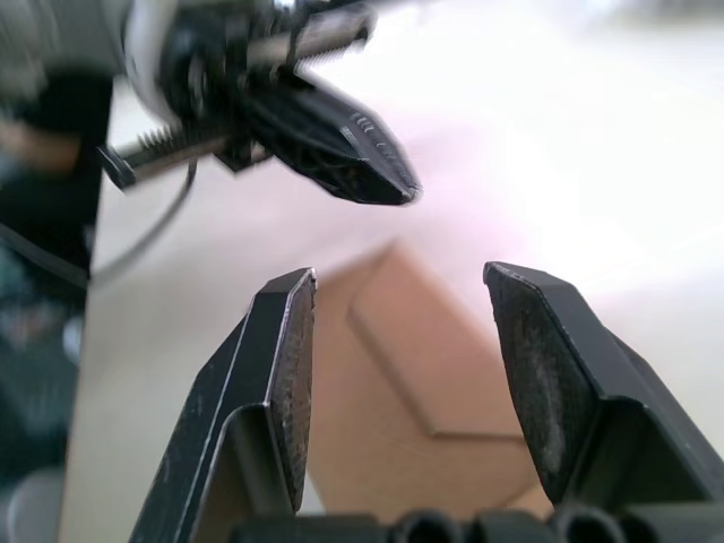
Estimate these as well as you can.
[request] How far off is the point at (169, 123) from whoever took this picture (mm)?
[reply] 167
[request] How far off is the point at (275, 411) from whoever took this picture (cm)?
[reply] 6.2
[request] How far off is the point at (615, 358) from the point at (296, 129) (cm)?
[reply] 11.8
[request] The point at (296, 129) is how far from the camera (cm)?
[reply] 14.7
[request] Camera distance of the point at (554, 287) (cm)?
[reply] 7.5
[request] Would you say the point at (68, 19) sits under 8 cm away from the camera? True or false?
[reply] false
